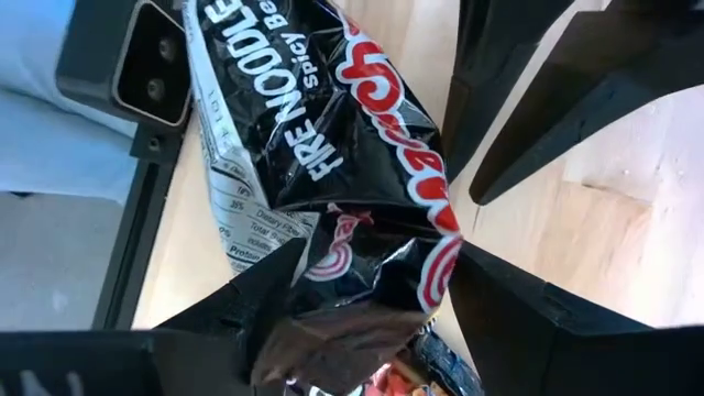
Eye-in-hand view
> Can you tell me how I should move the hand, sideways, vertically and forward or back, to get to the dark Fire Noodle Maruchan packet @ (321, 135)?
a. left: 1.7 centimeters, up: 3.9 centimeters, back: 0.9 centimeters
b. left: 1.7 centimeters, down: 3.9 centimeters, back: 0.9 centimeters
a
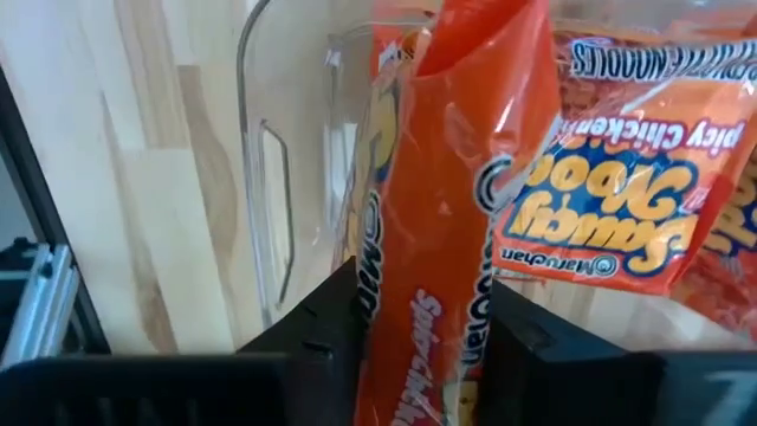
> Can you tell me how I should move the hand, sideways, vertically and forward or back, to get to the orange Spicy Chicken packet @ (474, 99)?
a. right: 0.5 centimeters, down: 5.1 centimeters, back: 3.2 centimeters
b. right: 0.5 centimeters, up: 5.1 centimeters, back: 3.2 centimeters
b
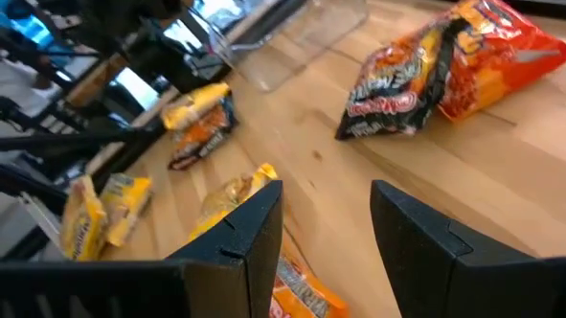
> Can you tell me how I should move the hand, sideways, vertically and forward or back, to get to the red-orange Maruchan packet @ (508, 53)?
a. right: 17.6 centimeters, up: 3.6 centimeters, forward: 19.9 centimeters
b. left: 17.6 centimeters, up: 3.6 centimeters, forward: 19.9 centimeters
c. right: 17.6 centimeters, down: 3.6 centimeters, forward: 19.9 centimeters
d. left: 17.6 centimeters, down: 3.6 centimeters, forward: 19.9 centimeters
a
